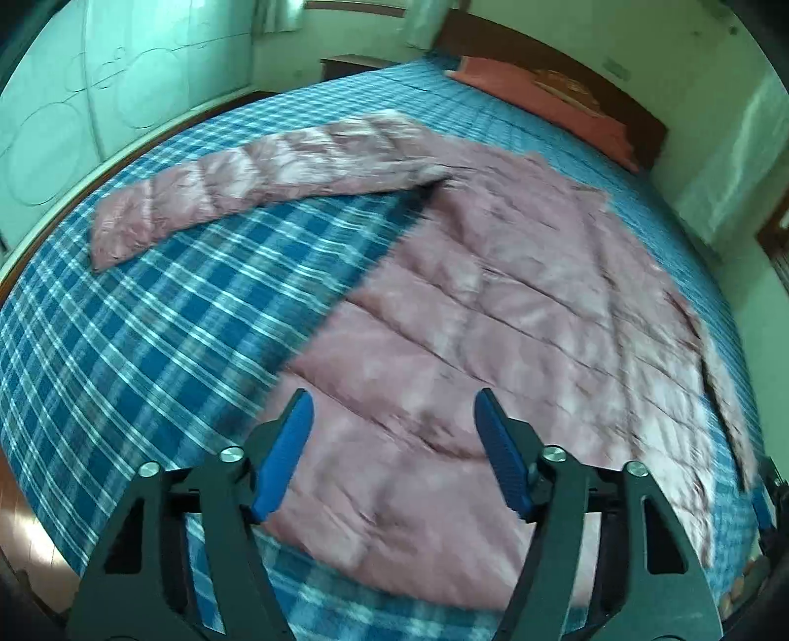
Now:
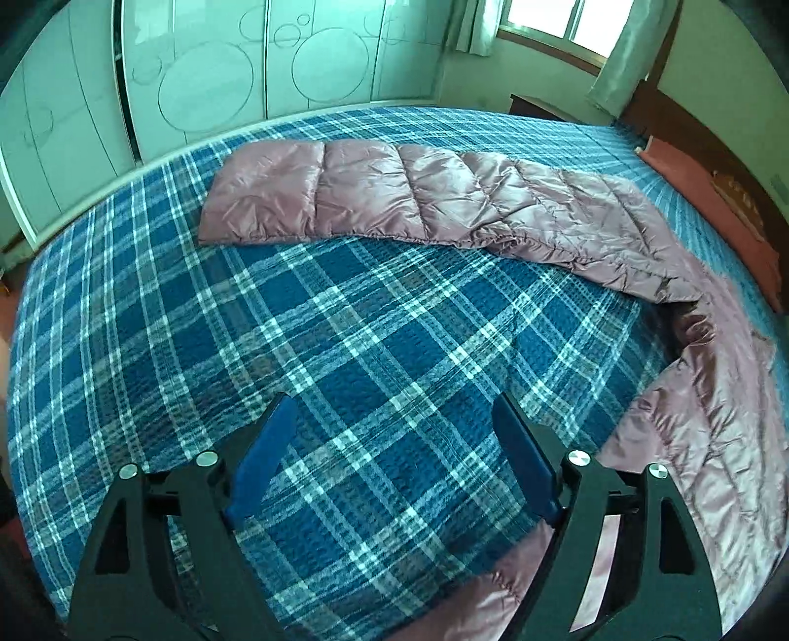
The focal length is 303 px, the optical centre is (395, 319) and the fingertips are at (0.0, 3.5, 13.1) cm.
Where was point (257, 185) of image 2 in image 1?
[117, 225]
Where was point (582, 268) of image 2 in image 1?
[328, 190]
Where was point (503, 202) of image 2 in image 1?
[268, 170]
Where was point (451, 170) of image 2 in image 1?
[233, 163]
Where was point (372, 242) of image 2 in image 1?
[188, 230]
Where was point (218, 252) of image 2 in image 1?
[107, 274]
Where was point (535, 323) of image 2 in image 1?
[298, 236]
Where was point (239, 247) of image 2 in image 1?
[119, 265]
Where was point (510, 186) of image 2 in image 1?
[275, 157]
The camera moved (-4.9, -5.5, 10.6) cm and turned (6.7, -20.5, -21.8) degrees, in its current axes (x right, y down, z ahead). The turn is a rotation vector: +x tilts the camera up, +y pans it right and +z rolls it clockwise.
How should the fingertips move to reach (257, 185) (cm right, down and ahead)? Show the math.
Match in image 1: (117, 225)
Lens distortion: too large to triangulate
Depth ≈ 15.6 cm
Right of the camera ≈ -8.3 cm
Down from the camera ≈ -8.1 cm
Offset = (right, down, depth) - fingertips = (-8.3, -8.1, 15.6) - (0.0, 3.5, 13.1) = (-8.3, -11.6, 2.5) cm
If I closed now, would that point be between the fingertips? no
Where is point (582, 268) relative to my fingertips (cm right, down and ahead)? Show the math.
Match in image 1: (328, 190)
Lens distortion: too large to triangulate
Depth ≈ 18.6 cm
Right of the camera ≈ 13.4 cm
Down from the camera ≈ -3.6 cm
Offset = (right, down, depth) - fingertips = (13.4, -3.6, 18.6) - (0.0, 3.5, 13.1) = (13.4, -7.1, 5.5) cm
If I closed now, would that point be between the fingertips? no
